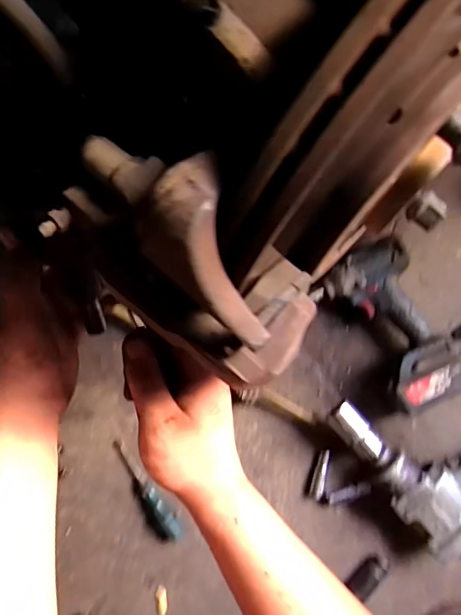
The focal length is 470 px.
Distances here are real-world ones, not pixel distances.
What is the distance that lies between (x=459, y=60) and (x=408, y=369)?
50.4 cm

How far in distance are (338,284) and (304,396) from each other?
0.561 feet

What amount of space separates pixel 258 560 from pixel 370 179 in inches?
10.12

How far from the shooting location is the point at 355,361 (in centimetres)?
71.6

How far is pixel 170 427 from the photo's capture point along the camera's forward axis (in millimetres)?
314

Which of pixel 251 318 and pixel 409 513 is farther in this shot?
pixel 409 513

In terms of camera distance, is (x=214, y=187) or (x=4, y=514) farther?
(x=4, y=514)

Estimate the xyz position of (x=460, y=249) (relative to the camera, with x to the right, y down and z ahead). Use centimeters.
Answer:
(35.8, -8.8, 75.7)

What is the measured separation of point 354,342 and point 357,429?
0.453 feet

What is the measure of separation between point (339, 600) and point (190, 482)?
0.137 meters

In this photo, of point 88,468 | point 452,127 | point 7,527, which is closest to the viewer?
point 452,127

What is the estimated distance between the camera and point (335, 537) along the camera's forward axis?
675 millimetres

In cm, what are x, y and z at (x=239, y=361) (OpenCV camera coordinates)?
(0.4, 2.4, 21.1)

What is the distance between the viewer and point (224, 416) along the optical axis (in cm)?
34.1

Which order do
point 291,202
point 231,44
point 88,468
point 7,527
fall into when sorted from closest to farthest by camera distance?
point 291,202, point 231,44, point 7,527, point 88,468

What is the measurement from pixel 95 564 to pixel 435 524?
48.5cm

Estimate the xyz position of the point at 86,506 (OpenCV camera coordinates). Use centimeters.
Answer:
(-21.9, 30.2, 68.7)

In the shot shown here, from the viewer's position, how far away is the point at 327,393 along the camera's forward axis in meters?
0.702

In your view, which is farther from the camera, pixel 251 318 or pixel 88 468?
pixel 88 468

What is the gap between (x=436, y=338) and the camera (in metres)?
0.661

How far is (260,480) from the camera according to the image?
26.90 inches

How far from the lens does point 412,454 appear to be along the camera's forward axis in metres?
0.703

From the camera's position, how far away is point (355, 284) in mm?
674
